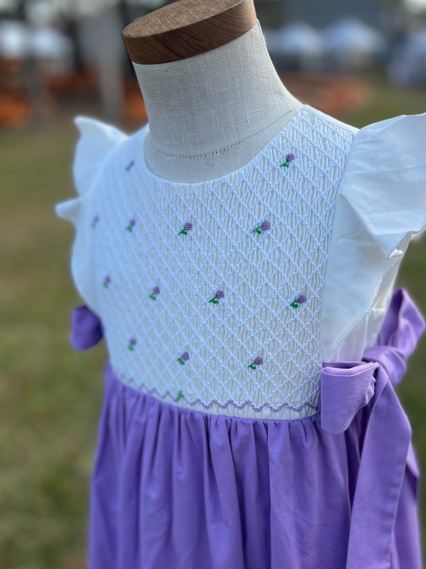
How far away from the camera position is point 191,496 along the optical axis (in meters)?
0.66

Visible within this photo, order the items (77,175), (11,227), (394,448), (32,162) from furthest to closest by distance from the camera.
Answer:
(32,162) → (11,227) → (77,175) → (394,448)

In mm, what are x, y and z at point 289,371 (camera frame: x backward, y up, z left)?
(-600, -96, -85)

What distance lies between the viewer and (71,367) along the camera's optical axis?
242 centimetres

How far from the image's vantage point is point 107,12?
9.02m

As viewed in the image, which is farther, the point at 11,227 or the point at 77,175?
the point at 11,227

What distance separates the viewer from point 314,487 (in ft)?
2.02

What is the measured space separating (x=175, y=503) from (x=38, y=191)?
4.99 meters

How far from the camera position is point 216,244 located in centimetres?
62

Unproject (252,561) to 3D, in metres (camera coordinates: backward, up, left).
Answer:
(-0.66, -0.34, -0.05)

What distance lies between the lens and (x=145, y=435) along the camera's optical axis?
701 mm

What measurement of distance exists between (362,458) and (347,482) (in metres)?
0.05

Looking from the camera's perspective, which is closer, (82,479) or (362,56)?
(82,479)

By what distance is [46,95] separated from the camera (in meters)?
9.72

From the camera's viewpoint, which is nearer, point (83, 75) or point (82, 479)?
point (82, 479)

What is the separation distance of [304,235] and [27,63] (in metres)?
8.71

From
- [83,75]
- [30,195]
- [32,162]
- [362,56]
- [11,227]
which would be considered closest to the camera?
[11,227]

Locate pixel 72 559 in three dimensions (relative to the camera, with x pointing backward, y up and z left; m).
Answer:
(-1.54, -0.77, 0.39)

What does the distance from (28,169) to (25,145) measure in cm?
139

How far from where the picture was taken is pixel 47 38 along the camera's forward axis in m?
9.58

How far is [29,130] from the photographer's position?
322 inches

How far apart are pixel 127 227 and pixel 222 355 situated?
209mm

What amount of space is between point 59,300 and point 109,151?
7.69 feet
